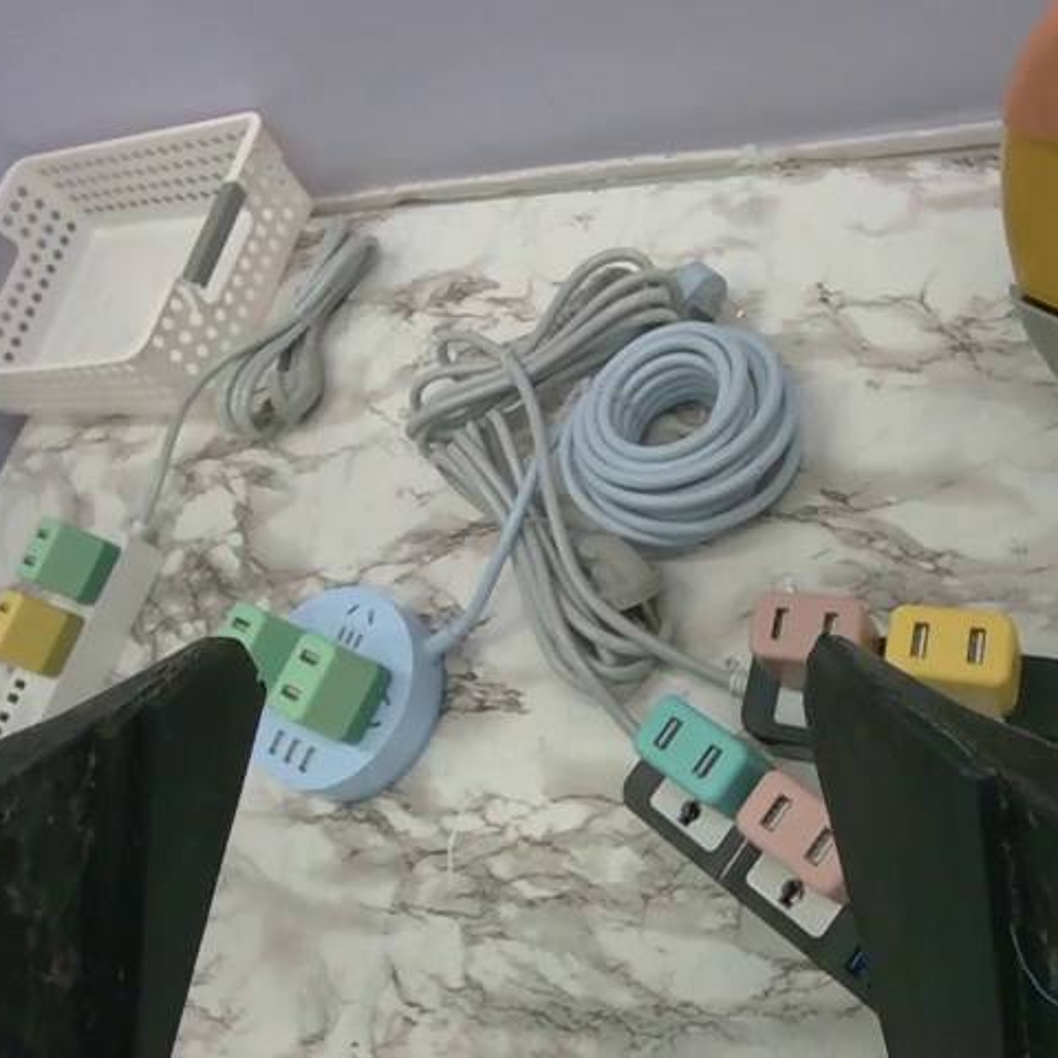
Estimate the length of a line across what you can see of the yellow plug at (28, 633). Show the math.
Actual span: about 4.3 cm
Opposite edges: (15, 666), (43, 599)
Apparent span = sqrt((43 - 15)^2 + (666 - 599)^2) = 73 px
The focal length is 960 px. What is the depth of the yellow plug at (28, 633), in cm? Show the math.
Distance from the camera = focal length * actual span / apparent span = 960 * 4.3 / 73 = 56.5 cm
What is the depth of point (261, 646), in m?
0.47
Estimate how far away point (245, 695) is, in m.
0.14
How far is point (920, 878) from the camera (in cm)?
10.1
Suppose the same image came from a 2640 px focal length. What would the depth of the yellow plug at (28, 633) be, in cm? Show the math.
Distance from the camera = focal length * actual span / apparent span = 2640 * 4.3 / 73 = 155.5 cm
